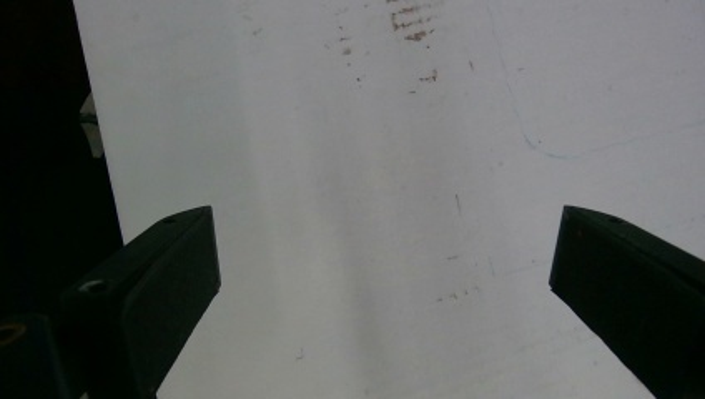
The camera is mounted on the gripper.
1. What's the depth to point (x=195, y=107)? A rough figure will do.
26 cm
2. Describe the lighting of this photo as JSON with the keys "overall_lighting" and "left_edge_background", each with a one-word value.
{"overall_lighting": "dim", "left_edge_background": "dark"}
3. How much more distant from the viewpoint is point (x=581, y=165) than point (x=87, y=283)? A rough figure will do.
22 cm
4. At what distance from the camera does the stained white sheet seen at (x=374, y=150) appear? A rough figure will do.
27 cm
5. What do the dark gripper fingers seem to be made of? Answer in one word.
Plastic
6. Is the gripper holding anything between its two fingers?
No, there is nothing held between the fingers.
